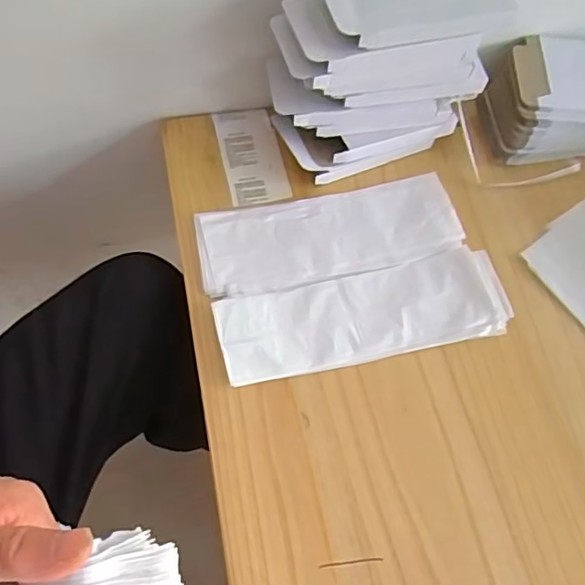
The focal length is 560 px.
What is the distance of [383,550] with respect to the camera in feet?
1.369

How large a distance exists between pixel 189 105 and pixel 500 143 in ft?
1.034

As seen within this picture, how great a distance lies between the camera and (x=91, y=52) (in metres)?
0.513

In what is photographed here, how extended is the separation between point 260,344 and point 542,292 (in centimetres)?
27.0

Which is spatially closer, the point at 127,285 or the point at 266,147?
the point at 127,285

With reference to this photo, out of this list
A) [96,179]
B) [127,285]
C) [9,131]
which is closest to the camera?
[127,285]

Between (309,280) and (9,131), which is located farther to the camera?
(9,131)

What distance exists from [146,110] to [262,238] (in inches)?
7.33

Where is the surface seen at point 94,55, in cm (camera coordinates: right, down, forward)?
(-18.0, -21.5, 51.6)

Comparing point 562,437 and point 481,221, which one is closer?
point 562,437

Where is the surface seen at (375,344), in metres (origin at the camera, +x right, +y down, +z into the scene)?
(0.073, 0.046, 0.489)

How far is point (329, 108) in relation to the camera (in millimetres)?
514

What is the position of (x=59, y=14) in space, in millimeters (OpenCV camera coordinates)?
(-196, -233, 478)

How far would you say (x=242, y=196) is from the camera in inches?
21.79

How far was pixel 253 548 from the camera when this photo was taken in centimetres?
41.2

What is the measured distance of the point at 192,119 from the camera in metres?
0.593

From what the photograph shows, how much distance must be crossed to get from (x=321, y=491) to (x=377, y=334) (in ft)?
0.469

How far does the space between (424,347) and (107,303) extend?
28.6 centimetres

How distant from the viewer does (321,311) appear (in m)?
0.501

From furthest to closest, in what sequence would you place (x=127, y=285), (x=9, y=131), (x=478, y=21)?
(x=9, y=131), (x=127, y=285), (x=478, y=21)

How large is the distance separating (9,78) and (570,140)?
1.795ft

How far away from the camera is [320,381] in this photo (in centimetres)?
47.4

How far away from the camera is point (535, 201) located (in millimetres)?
573
